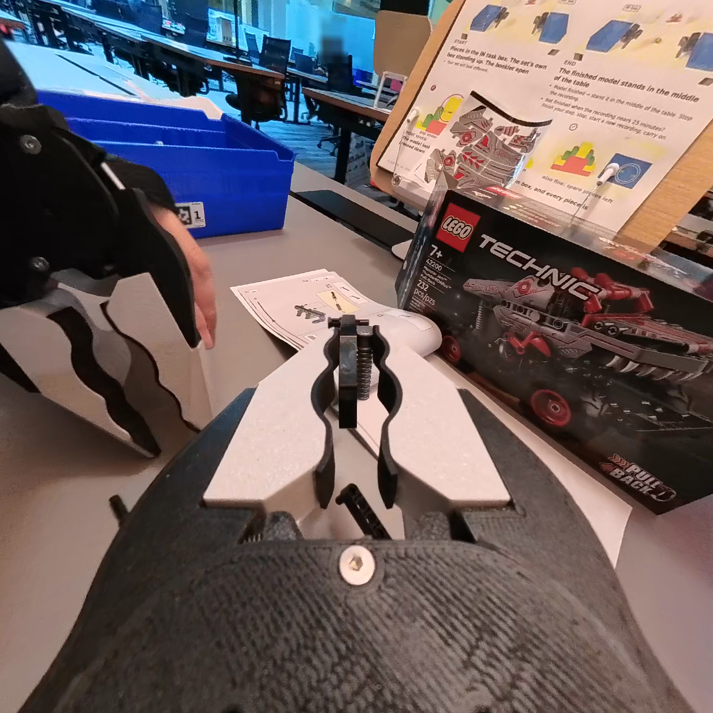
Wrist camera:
Is the spot at pixel 668,330 located more distant from the camera compared to the spot at pixel 409,365? -> Yes.
What is the direct line distance between the spot at pixel 409,365 and the spot at pixel 538,280? [centimeters] Round it. -> 17cm.
Which lies at a shorter distance from the camera: the spot at pixel 699,110 or the spot at pixel 193,136? -> The spot at pixel 699,110.
how much behind the spot at pixel 538,280 is the spot at pixel 523,202
[centimeters] Round it. -> 4cm.
How far from the camera would you say the spot at pixel 513,705 is? [centimeters] Round it. -> 4cm.
How far is the spot at pixel 523,202 from the spot at pixel 513,705? [centimeters] Round it. -> 31cm.
Between the spot at pixel 668,330 and the spot at pixel 193,136, how far is it? [centimeters] Round it. -> 62cm.
